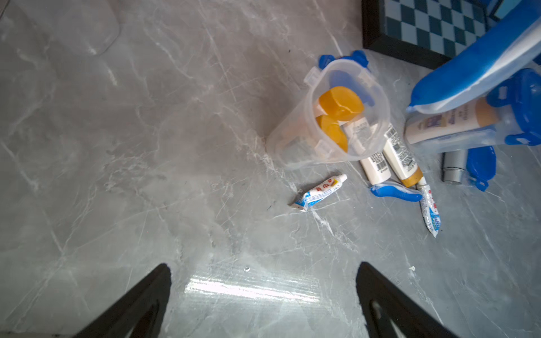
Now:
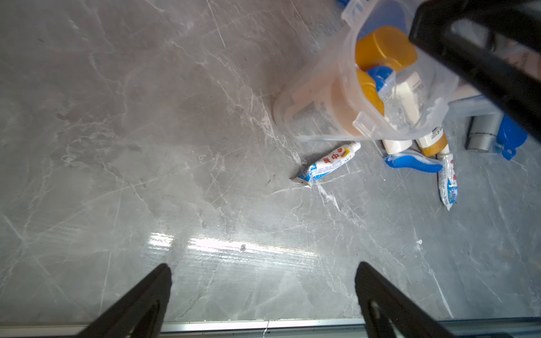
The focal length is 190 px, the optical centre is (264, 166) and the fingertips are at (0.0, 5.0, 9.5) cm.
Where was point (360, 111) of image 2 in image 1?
[320, 140]
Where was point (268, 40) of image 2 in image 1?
[268, 96]
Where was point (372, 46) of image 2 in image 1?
[330, 99]
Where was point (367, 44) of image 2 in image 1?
[327, 98]
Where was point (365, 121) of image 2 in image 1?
[324, 146]
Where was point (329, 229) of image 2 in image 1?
[325, 252]
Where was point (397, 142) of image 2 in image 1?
[378, 174]
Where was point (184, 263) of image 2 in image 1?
[194, 281]
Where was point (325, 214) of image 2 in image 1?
[320, 238]
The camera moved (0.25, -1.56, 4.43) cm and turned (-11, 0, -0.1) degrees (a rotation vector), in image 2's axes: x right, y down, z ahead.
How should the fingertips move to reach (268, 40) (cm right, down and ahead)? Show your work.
Same point in image 1: (268, 96)
Lens distortion: small, but non-square pixels can throw off triangulation
Depth ≈ 22.3 cm
Right of the camera ≈ 0.5 cm
Down from the camera ≈ -13.9 cm
From the fingertips = (right, down, depth) - fingertips = (0.5, -13.9, 22.3) - (0.0, 5.0, 9.5) = (0.5, -18.9, 12.8) cm
Between the fingers? no
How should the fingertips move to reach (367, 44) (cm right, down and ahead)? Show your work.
Same point in image 1: (327, 98)
Lens distortion: small, but non-square pixels can throw off triangulation
Depth ≈ 12.3 cm
Right of the camera ≈ 6.7 cm
Down from the camera ≈ -7.4 cm
From the fingertips = (right, down, depth) - fingertips = (6.7, -7.4, 12.3) - (0.0, 5.0, 9.5) = (6.7, -12.4, 2.8) cm
Between the fingers? no
